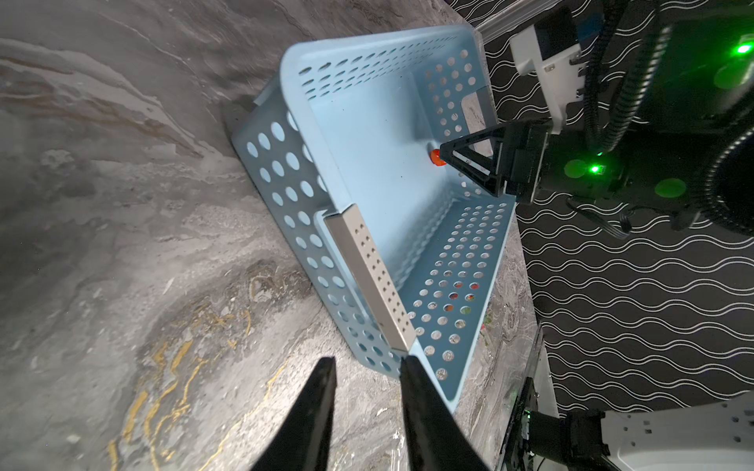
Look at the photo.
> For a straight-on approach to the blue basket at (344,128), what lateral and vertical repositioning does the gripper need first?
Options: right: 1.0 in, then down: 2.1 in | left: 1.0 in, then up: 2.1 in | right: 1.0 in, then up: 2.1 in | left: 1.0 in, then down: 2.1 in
left: 1.0 in, then up: 2.1 in
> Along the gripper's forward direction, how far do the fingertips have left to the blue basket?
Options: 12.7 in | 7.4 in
7.4 in
